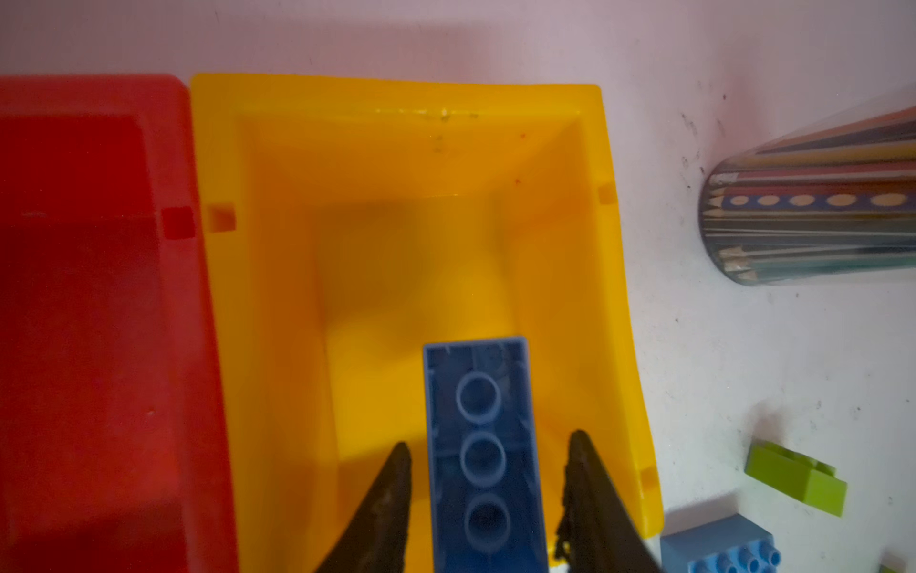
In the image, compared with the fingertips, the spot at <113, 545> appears lower.
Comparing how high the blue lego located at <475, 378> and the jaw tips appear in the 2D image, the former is higher.
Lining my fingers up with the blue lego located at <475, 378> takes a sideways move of 6 millimetres to the right.
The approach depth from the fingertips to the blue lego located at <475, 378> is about 11 millimetres.
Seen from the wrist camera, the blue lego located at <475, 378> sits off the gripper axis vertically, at 22 millimetres up.
